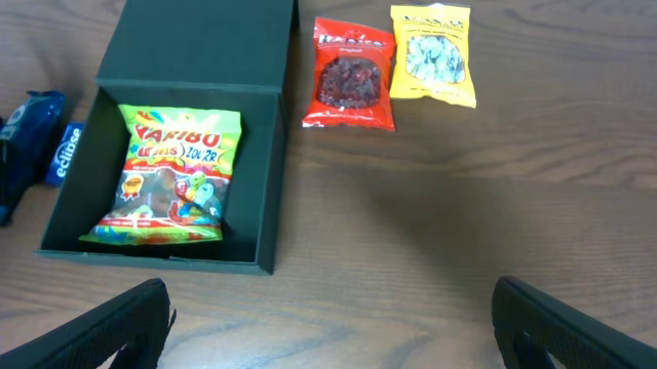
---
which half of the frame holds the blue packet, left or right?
left
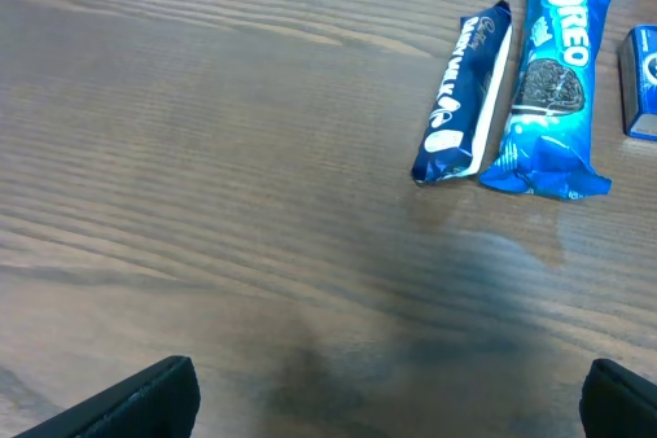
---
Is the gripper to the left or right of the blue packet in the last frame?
left
